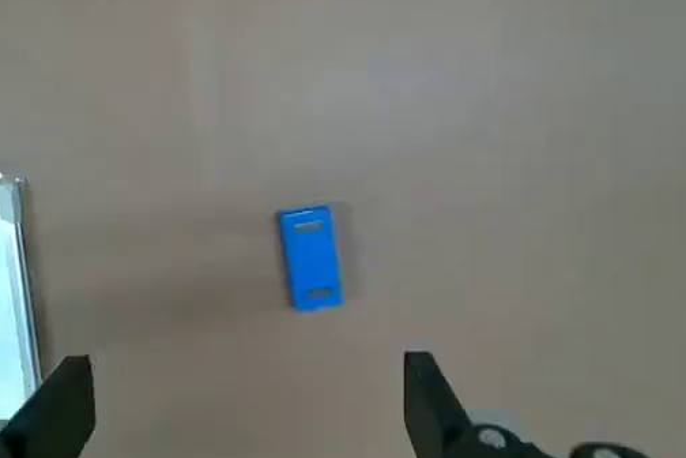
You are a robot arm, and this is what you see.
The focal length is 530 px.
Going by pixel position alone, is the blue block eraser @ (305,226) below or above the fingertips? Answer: Above
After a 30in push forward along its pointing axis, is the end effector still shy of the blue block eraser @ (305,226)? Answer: No
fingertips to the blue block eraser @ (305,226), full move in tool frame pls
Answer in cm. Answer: right by 3.2; down by 5.0; forward by 39.6
